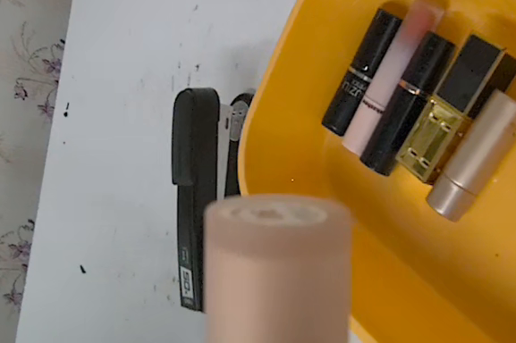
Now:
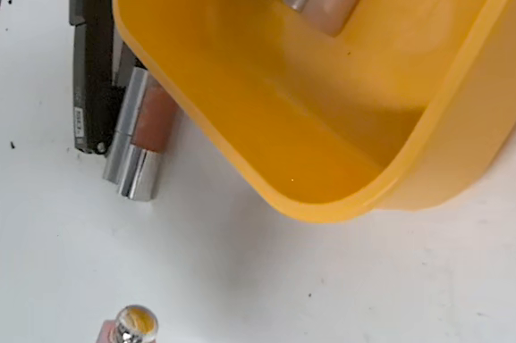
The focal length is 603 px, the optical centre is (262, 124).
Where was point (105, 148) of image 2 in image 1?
hidden
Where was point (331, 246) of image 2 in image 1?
out of view
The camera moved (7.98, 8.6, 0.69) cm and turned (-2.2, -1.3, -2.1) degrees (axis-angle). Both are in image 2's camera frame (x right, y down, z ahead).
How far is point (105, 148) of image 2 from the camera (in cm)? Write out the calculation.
Match in image 1: hidden, so can't triangulate
Estimated depth ≈ 41.7 cm
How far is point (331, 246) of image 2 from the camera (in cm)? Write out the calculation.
Match in image 1: out of view, so can't triangulate
Estimated depth ≈ 27.7 cm
